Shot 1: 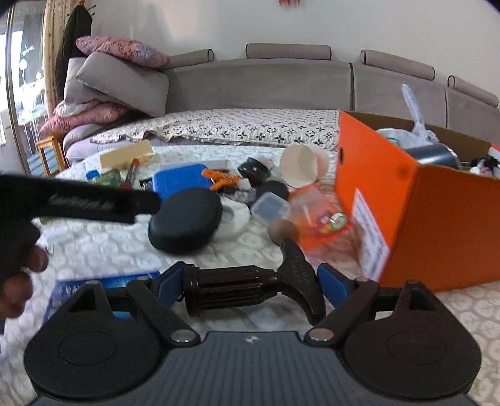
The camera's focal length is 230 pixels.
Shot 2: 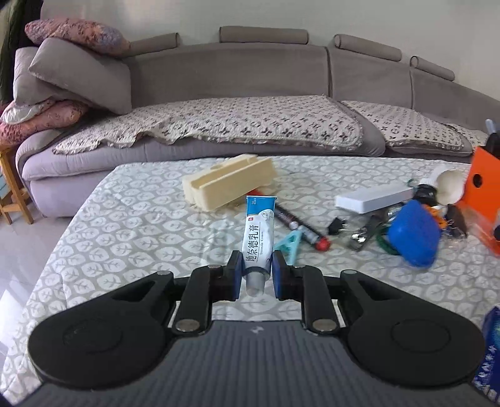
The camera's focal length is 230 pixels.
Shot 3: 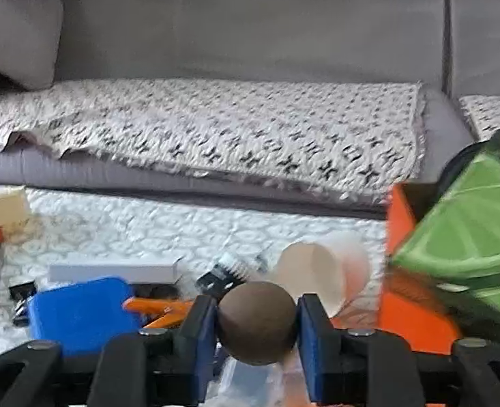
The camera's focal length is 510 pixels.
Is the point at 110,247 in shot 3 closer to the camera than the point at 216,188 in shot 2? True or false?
false

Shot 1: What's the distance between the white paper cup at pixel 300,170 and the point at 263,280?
approx. 157 mm

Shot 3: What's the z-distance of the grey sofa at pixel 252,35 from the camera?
approx. 1176 mm

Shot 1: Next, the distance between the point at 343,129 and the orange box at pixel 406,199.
approx. 124 mm

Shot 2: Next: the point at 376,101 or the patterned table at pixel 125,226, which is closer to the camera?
the patterned table at pixel 125,226

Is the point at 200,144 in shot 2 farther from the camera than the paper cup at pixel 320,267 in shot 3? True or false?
true

